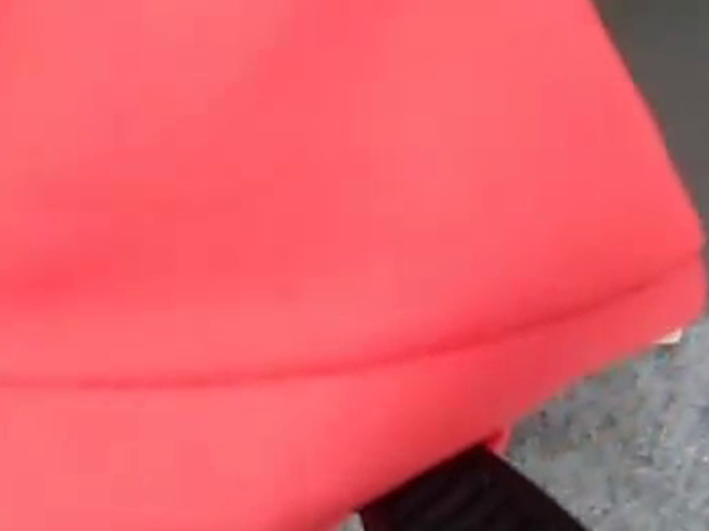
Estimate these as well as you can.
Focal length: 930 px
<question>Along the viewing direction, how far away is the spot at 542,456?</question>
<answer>The depth is 143 mm.</answer>
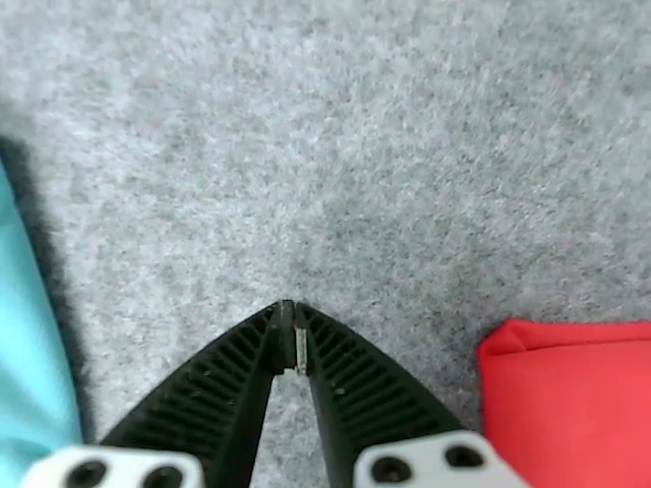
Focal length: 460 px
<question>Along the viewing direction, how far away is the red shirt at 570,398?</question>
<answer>The depth is 131 mm.</answer>
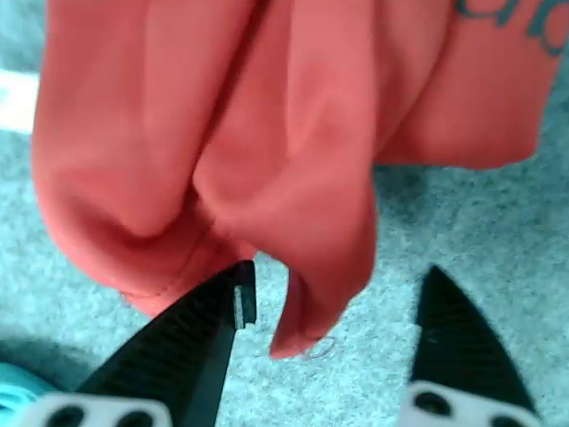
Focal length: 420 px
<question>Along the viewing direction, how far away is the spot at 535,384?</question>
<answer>The depth is 154 mm.</answer>
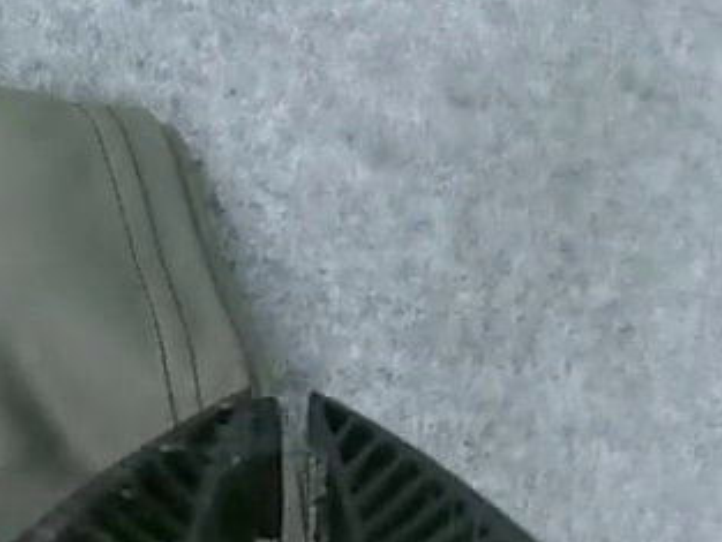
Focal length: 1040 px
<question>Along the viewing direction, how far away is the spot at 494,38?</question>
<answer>The depth is 304 mm.</answer>
